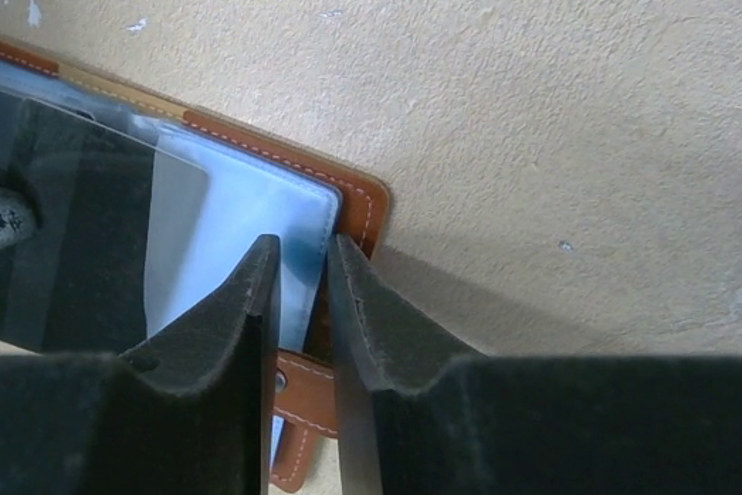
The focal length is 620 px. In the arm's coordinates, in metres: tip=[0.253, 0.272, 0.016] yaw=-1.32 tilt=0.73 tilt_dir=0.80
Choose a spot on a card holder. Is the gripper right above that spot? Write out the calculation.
Card holder: at (237, 186)
Going straight down, the gripper lands at: (308, 241)
Offset right in the image ≈ -0.020 m
Offset up in the image ≈ 0.011 m
Image right, in the arm's axes = (cos(yaw), sin(yaw)) = (cos(-1.32), sin(-1.32)) = (0.248, -0.969)
Image up, in the arm's axes = (-sin(yaw), cos(yaw)) = (0.969, 0.248)
Move = offset right × image right + offset up × image up = -0.020 × (0.248, -0.969) + 0.011 × (0.969, 0.248) = (0.006, 0.022) m
New position = tip + move = (0.253, 0.272) + (0.006, 0.022) = (0.259, 0.294) m
Distance to move = √(0.006² + 0.022²) = 0.023 m
Lined up (within 0.02 m)? 0.023 ≥ 0.02, so no
